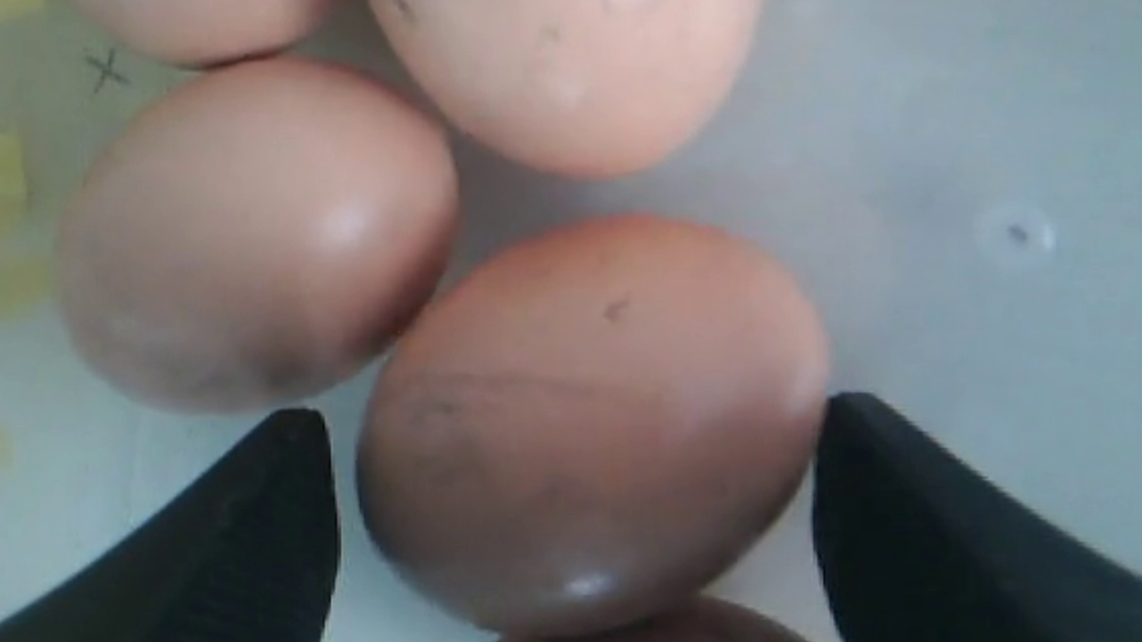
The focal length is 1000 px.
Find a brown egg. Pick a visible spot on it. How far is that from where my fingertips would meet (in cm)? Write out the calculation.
Where the fingertips would meet: pixel (573, 477), depth ≈ 12.0 cm
Brown egg: pixel (258, 236), depth ≈ 11.4 cm
Forward = object depth − fingertip depth = 11.4 − 12.0 = -0.6 cm
Right of the fingertips ≈ -3.6 cm
Down from the fingertips ≈ -2.9 cm
Distance = √(forward² + right² + down²) = √((-0.6)² + (-3.6)² + (-2.9)²) = 4.7 cm
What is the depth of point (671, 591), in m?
0.100
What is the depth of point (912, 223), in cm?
12.7
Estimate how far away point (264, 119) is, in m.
0.117
